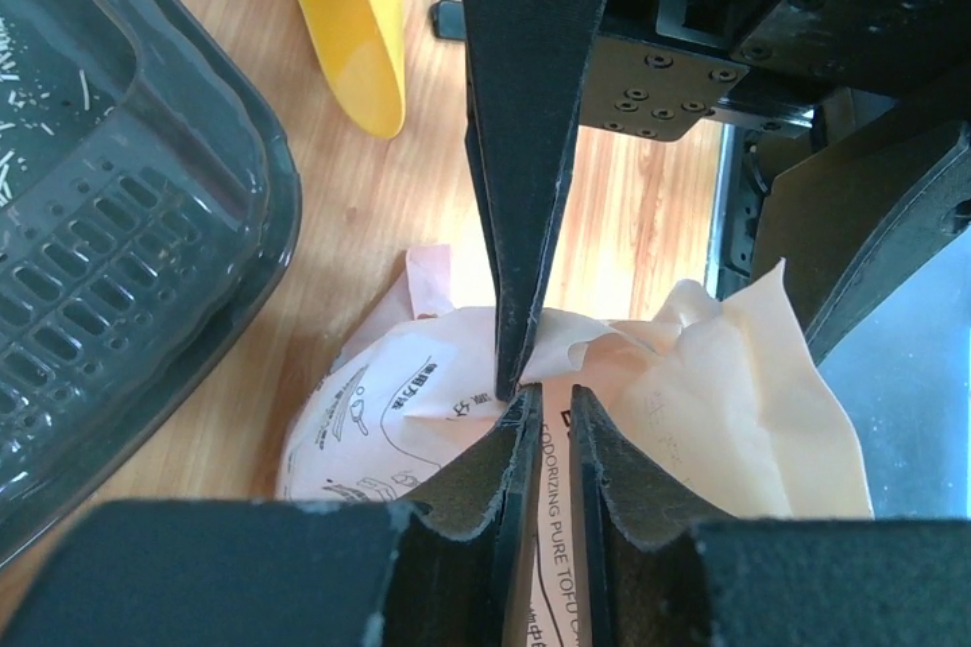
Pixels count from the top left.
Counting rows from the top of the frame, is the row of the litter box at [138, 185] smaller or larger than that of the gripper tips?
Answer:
Smaller
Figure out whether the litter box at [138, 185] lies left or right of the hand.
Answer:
Left
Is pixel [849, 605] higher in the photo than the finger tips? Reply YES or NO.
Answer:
NO
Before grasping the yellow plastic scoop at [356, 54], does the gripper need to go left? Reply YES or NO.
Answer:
YES
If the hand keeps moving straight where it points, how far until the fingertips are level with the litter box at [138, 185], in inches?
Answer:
2.9 inches
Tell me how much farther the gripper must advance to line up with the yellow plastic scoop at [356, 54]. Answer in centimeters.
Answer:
19.4 centimeters
